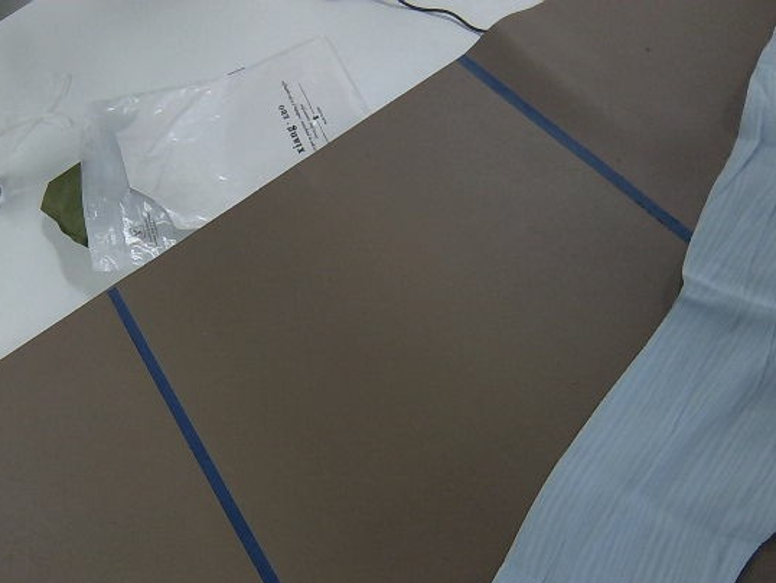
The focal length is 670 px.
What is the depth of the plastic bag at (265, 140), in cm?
76.2
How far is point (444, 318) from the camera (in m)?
0.525
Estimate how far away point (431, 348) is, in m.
0.517
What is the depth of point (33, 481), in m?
0.547
